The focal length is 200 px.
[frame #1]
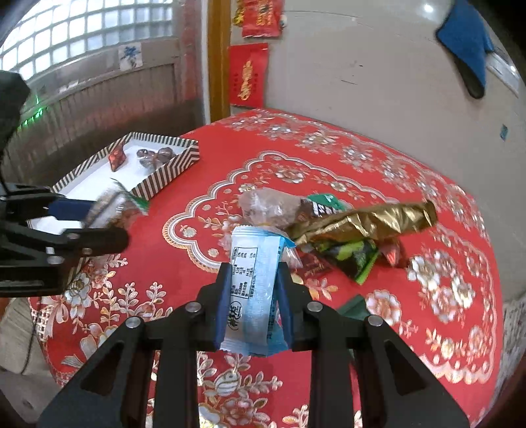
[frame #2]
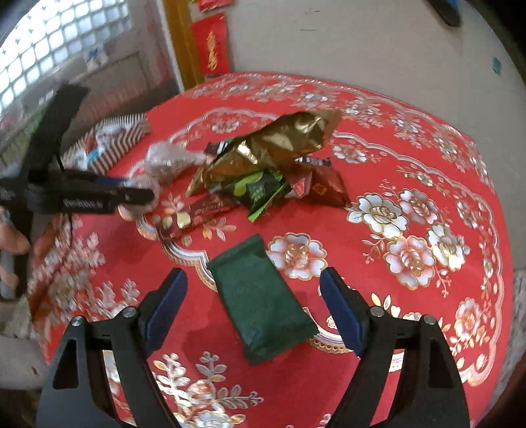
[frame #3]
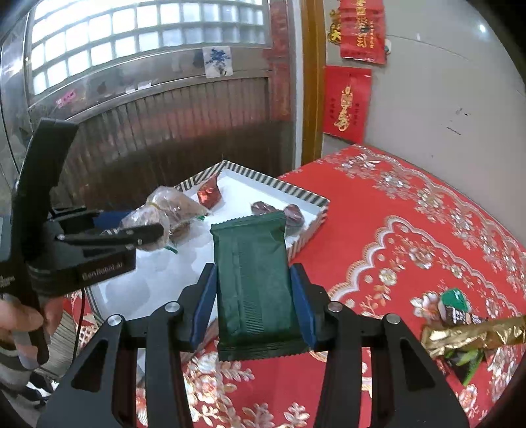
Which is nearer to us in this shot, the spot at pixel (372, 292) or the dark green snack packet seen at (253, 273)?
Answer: It's the dark green snack packet seen at (253, 273).
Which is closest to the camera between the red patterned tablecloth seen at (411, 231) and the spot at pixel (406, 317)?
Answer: That's the spot at pixel (406, 317).
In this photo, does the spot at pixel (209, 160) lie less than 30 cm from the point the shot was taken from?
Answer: No.
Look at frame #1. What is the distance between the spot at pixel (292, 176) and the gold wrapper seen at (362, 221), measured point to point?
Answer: Around 17 cm.
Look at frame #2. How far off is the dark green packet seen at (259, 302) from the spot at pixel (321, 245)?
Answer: It comes to 7 cm.
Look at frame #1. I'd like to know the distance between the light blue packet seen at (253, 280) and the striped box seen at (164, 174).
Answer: I'd say 25 cm.
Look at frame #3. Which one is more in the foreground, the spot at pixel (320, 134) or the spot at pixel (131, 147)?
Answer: The nearer one is the spot at pixel (131, 147).
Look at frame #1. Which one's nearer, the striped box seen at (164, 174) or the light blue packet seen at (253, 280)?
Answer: The nearer one is the light blue packet.
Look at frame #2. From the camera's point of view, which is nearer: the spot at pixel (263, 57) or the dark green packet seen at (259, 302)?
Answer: The dark green packet seen at (259, 302) is in front.
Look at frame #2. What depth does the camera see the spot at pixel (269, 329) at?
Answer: Depth: 12 cm.
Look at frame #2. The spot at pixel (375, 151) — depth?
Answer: About 24 cm.
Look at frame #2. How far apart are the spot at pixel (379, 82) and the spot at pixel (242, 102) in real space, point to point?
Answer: Roughly 38 cm in a straight line.
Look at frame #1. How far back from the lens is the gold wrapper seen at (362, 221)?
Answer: Around 18 cm.
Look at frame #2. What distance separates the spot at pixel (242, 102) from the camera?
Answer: The camera is 38 cm from the spot at pixel (242, 102).
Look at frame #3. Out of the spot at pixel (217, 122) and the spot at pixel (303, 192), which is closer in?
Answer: The spot at pixel (303, 192) is closer to the camera.
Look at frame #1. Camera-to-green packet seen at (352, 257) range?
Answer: About 19 cm.
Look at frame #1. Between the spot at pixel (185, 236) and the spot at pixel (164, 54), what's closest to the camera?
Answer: The spot at pixel (185, 236), I think.
